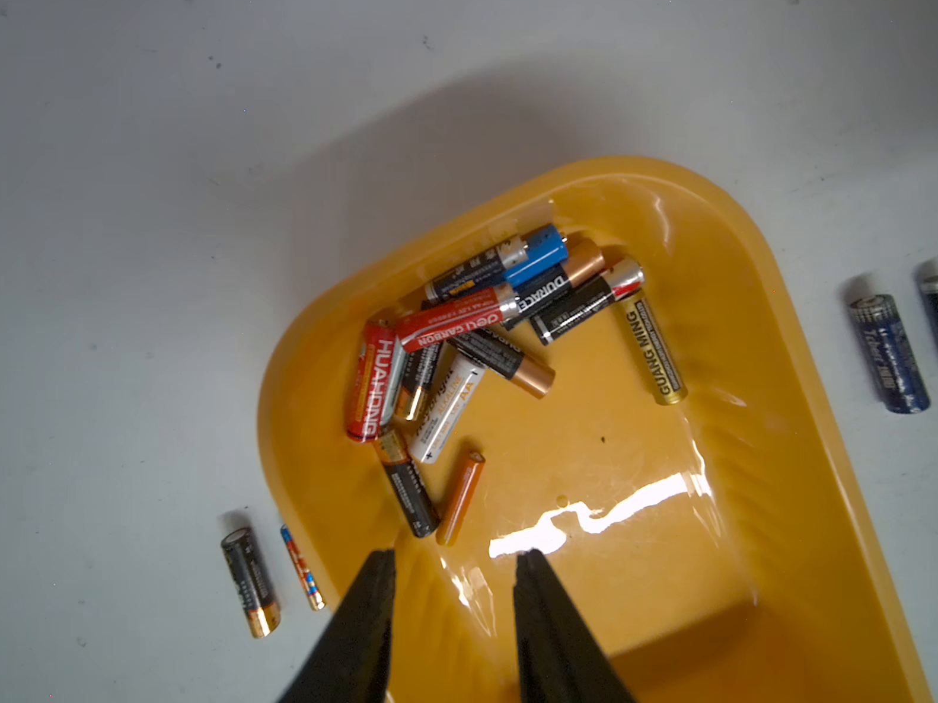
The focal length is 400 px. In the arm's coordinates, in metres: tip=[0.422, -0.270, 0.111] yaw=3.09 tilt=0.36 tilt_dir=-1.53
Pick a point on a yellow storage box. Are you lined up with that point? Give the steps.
Yellow storage box: pixel (694, 485)
Spot straight below the gripper: (465, 432)
Error right in the image ≈ 0.105 m
Error up in the image ≈ -0.022 m
Image right, in the arm's axes = (cos(yaw), sin(yaw)) = (cos(3.09), sin(3.09)) = (-0.999, 0.052)
Image up, in the arm's axes = (-sin(yaw), cos(yaw)) = (-0.052, -0.999)
Move = error right × image right + error up × image up = 0.105 × (-0.999, 0.052) + (-0.022) × (-0.052, -0.999) = (-0.104, 0.027) m
Goal = tip + move = (0.422, -0.270) + (-0.104, 0.027) = (0.318, -0.243) m
Length of the move = √((-0.104)² + 0.027²) = 0.107 m
Lined up (within 0.02 m)? 0.107 ≥ 0.02, so no
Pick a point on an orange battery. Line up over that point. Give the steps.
Orange battery: pixel (460, 499)
Spot straight below the gripper: (465, 432)
Error right in the image ≈ -0.002 m
Error up in the image ≈ -0.027 m
Image right, in the arm's axes = (cos(yaw), sin(yaw)) = (cos(3.09), sin(3.09)) = (-0.999, 0.052)
Image up, in the arm's axes = (-sin(yaw), cos(yaw)) = (-0.052, -0.999)
Move = error right × image right + error up × image up = -0.002 × (-0.999, 0.052) + (-0.027) × (-0.052, -0.999) = (0.003, 0.027) m
Goal = tip + move = (0.422, -0.270) + (0.003, 0.027) = (0.425, -0.243) m
Length of the move = √(0.003² + 0.027²) = 0.027 m
Already lined up (within 0.02 m)? 0.027 ≥ 0.02, so no
